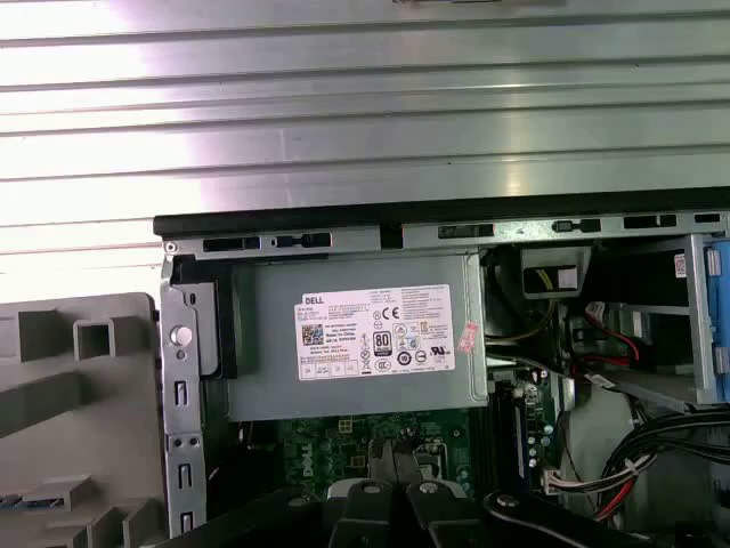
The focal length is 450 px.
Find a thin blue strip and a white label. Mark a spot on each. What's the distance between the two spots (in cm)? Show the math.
Thin blue strip: at (18, 505), depth: about 34.3 cm
White label: at (376, 330), depth: about 22.4 cm
Difference across the image: about 30.8 cm
Depth difference = 34.3 - 22.4 = 11.9 cm
Total distance = sqrt(difference across the image^2 + depth difference^2) = sqrt(30.8^2 + 11.9^2) = 33.0 cm
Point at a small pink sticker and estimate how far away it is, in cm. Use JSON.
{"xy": [467, 335], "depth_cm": 22.5}
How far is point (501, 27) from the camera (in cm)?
38.9
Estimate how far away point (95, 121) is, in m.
0.380
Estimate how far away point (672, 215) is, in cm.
22.0
